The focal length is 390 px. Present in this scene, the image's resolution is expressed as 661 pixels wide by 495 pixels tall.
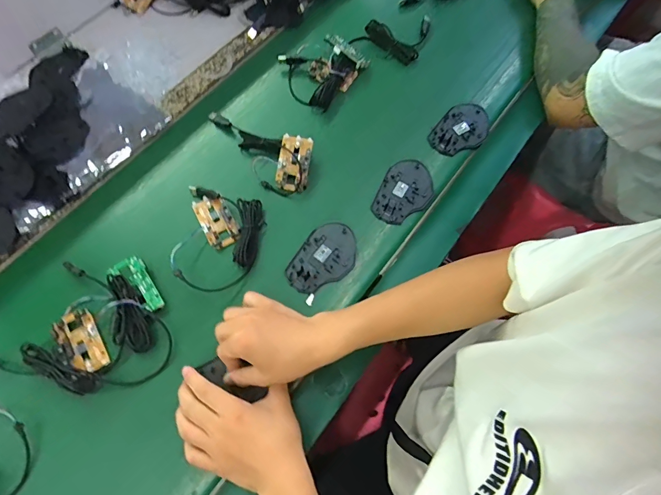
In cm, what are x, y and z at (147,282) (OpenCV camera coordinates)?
(-23.7, 4.5, 49.9)

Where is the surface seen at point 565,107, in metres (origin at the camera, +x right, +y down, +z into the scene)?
(0.356, -0.212, 0.584)

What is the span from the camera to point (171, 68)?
660mm

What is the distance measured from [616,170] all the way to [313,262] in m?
0.61

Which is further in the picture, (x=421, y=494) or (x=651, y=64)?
(x=651, y=64)

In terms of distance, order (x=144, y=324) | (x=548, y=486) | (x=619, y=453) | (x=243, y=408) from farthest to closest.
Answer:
(x=144, y=324), (x=243, y=408), (x=548, y=486), (x=619, y=453)

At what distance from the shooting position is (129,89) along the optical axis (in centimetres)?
63.6

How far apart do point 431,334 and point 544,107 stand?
1.461 ft

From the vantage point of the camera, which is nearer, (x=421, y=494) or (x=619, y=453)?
(x=619, y=453)

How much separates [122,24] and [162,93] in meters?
0.21

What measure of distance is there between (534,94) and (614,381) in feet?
1.87

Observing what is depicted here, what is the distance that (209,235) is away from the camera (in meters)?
0.54

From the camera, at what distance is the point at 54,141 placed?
0.58 metres

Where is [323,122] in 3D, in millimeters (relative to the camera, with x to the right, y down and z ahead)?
(-11, -203, 629)

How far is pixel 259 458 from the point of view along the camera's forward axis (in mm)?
392

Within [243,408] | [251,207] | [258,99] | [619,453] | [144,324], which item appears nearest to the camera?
[619,453]

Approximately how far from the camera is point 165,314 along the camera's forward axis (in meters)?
0.50

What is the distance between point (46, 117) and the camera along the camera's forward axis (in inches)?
23.71

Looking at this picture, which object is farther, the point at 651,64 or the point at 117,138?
the point at 117,138

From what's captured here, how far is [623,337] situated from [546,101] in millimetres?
496

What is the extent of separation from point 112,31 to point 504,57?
0.74 meters

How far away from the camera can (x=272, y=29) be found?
0.70 meters

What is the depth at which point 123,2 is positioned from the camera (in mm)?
726
